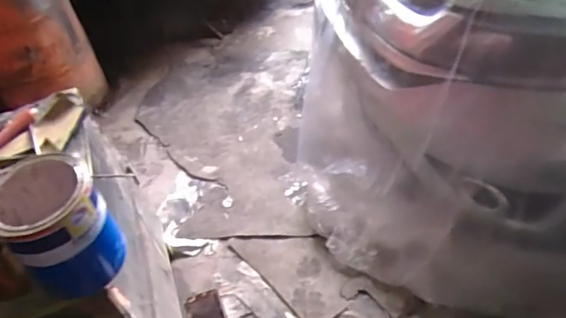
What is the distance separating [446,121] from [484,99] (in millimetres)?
121

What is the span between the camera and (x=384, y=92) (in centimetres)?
150.3

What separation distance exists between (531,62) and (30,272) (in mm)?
1110

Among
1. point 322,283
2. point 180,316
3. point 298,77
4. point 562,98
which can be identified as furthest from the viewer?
point 298,77

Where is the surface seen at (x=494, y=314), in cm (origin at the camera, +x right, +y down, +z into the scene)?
(62.2, 45.9, 144.2)

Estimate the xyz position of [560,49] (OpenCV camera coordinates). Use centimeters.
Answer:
(60.4, -23.9, 105.7)

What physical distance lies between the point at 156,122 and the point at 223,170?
20.31 inches

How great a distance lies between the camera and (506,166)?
4.098ft

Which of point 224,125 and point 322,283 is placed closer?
point 322,283

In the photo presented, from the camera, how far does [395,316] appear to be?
1.54 meters

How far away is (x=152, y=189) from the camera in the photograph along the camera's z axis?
6.615 feet

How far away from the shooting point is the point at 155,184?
203.1 centimetres

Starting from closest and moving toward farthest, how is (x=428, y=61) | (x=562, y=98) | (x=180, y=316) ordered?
(x=562, y=98), (x=428, y=61), (x=180, y=316)

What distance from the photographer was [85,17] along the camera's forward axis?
2409 mm

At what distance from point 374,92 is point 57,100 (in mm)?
943

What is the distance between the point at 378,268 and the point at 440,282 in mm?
211

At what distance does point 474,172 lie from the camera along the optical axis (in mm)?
1291

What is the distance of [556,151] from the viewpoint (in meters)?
1.18

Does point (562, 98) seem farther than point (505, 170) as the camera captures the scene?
No

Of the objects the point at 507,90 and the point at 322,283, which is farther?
the point at 322,283

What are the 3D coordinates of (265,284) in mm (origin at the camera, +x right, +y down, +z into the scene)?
(-60, 429, 1645)

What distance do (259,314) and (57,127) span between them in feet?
2.88

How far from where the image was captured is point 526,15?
107.8 centimetres
